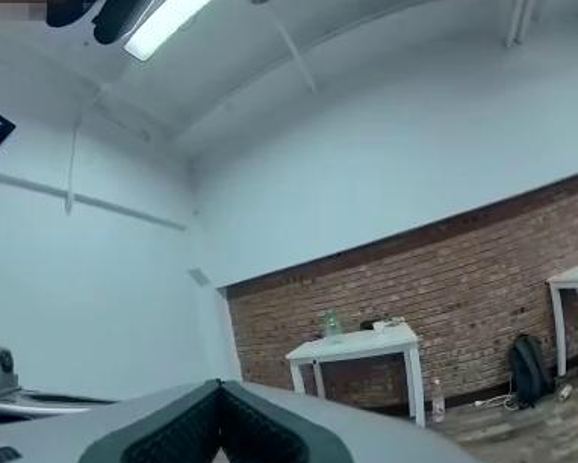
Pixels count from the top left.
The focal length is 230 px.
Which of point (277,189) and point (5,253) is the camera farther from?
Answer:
Point (277,189)
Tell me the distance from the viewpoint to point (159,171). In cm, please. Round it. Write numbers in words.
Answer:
Two hundred twenty-three centimetres
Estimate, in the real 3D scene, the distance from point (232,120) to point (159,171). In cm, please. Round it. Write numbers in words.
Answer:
One hundred two centimetres
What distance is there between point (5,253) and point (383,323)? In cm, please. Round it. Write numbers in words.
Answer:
Two hundred fifty-two centimetres
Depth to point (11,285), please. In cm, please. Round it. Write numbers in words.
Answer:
Sixty-six centimetres
